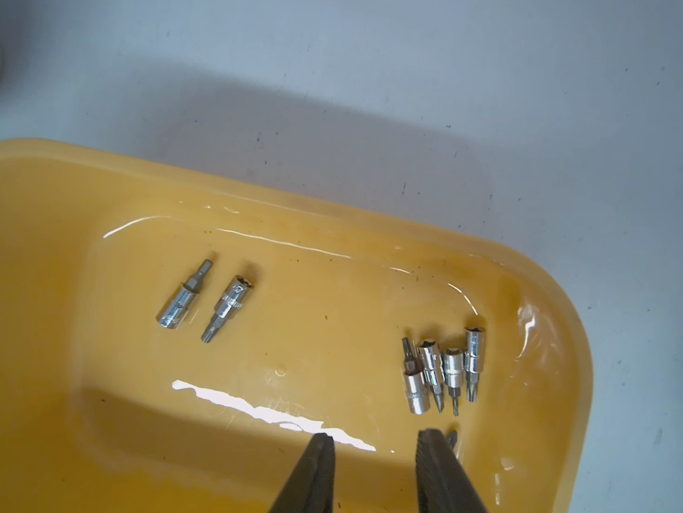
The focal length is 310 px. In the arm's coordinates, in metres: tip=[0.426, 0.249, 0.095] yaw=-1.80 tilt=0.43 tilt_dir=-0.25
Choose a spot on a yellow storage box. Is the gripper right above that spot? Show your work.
Yellow storage box: pixel (34, 167)
Going straight down, the gripper lands at: (353, 353)
Gap right in the image ~ -0.118 m
Gap up in the image ~ 0.080 m
Image right, in the arm's axes = (cos(yaw), sin(yaw)) = (cos(-1.80), sin(-1.80)) = (-0.227, -0.974)
Image up, in the arm's axes = (-sin(yaw), cos(yaw)) = (0.974, -0.227)
Move = gap right * image right + gap up * image up = -0.118 * (-0.227, -0.974) + 0.080 * (0.974, -0.227) = (0.105, 0.097) m
New position = tip + move = (0.426, 0.249) + (0.105, 0.097) = (0.531, 0.346) m
Distance to move = sqrt(0.105**2 + 0.097**2) = 0.143 m
Lined up (within 0.02 m)? 0.143 >= 0.02, so no
